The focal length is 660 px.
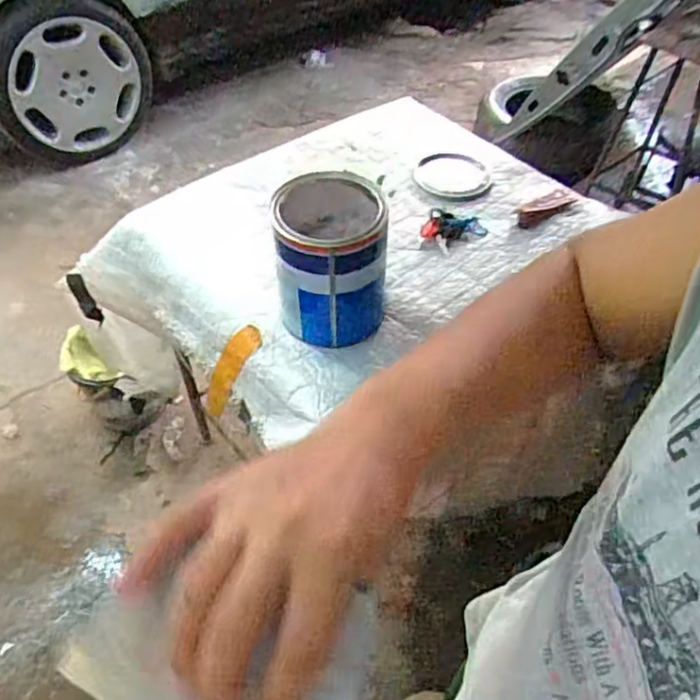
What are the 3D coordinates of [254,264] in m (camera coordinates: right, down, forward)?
(-0.164, -0.146, 1.131)

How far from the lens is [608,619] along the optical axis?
33.4 centimetres

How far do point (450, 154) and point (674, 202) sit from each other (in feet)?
3.36

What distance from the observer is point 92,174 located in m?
2.67

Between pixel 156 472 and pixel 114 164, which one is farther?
pixel 114 164

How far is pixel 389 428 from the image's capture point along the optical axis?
0.35m

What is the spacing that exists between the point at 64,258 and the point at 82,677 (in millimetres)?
2406

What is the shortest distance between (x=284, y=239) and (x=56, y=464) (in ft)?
3.80

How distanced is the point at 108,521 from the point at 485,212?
1169mm

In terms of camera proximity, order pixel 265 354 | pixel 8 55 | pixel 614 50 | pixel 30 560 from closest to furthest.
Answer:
pixel 265 354 → pixel 30 560 → pixel 614 50 → pixel 8 55

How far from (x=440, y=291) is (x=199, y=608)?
86.7 centimetres

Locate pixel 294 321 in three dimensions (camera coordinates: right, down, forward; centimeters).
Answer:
(-8.6, -4.5, 103.3)

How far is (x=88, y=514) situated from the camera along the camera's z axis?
1645 millimetres

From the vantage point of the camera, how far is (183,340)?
1146 millimetres

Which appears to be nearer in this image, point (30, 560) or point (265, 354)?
point (265, 354)

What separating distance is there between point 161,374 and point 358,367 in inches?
31.20

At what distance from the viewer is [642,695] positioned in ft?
1.01

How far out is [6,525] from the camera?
1625mm

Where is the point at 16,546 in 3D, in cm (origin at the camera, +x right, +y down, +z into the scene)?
(-80.9, 47.7, 160.6)

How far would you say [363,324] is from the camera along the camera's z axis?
1036mm

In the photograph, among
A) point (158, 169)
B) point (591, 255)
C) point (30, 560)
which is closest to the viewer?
point (591, 255)

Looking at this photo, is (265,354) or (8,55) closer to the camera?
(265,354)

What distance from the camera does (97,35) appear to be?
2.52 meters
